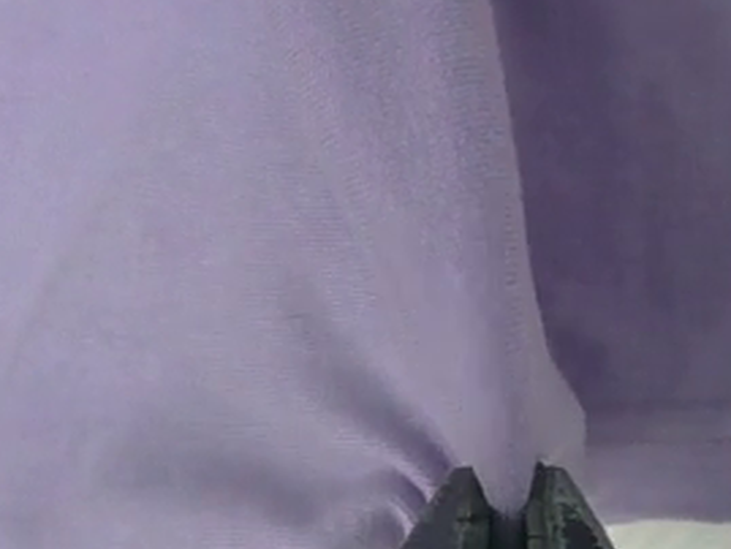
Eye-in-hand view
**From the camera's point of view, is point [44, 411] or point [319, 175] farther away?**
point [44, 411]

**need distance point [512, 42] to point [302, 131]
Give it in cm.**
4.0

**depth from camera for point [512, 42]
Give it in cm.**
20.5

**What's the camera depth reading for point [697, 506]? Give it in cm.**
19.3

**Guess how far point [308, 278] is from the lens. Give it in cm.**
21.2

